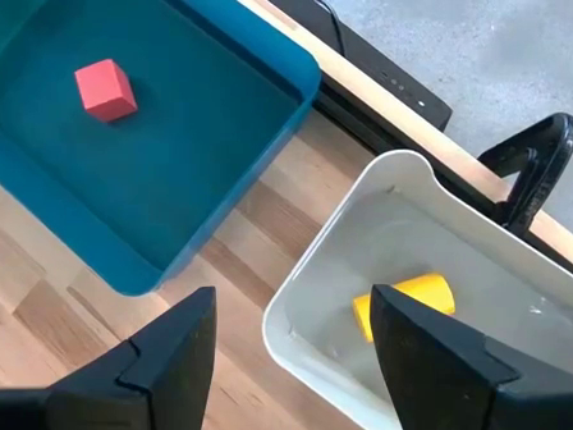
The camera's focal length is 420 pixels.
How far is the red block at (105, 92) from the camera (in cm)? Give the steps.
True size ~ 4.1 cm
Endpoints: (96, 63), (114, 119)
Size in pixels = sqrt((114 - 96)**2 + (119 - 63)**2) = 59 px
Depth = focal length * true size / size in pixels = 420 * 4.1 / 59 = 29.2 cm
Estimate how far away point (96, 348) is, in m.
0.32
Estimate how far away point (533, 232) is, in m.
0.29
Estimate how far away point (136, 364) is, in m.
0.07
